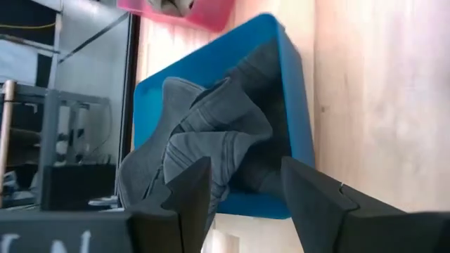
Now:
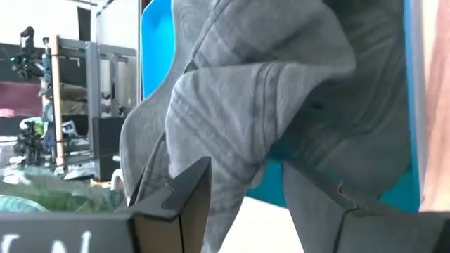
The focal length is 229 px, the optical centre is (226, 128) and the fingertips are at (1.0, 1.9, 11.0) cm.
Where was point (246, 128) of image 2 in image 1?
[218, 167]
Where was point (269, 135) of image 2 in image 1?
[230, 170]
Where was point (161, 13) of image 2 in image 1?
[152, 88]
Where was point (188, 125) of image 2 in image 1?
[181, 166]
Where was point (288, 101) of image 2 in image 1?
[240, 152]
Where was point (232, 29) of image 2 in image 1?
[209, 112]
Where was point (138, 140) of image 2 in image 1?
[134, 180]
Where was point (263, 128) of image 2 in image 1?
[227, 167]
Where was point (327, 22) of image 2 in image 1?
[257, 113]
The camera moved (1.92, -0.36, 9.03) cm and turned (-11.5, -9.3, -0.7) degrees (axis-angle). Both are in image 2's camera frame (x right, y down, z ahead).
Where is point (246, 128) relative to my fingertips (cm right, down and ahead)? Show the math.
Same point in image 1: (218, 167)
Lens distortion: small
With the camera's turn undone = (218, 167) rotated by (11.5, 9.3, 0.7) degrees = (255, 121)
Shift in x = 255 - 246 = 9 px, too small to triangulate
Estimated depth ≈ 11.6 cm
Right of the camera = (x - centre x) × depth / focal length = (246 - 226) × 11.6 / 229 = 1.0 cm
Down from the camera = (y - centre y) × depth / focal length = (128 - 128) × 11.6 / 229 = 0.0 cm
Offset = (right, down, depth) - fingertips = (1.0, 0.0, 11.6) - (1.0, 1.9, 11.0) = (0.0, -1.9, 0.6) cm
Is that point where the fingertips would close? maybe
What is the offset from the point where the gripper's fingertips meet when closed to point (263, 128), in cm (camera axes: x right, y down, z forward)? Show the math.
Same point in image 1: (227, 167)
Lens distortion: small
With the camera's turn undone = (227, 167) rotated by (11.5, 9.3, 0.7) degrees = (264, 121)
Shift in y = 121 - 128 = -7 px, too small to triangulate
Estimated depth ≈ 11.3 cm
Right of the camera = (x - centre x) × depth / focal length = (263 - 226) × 11.3 / 229 = 1.8 cm
Down from the camera = (y - centre y) × depth / focal length = (128 - 128) × 11.3 / 229 = 0.0 cm
Offset = (right, down, depth) - fingertips = (1.8, 0.0, 11.3) - (1.0, 1.9, 11.0) = (0.8, -1.9, 0.3) cm
Is that point where the fingertips would close? maybe
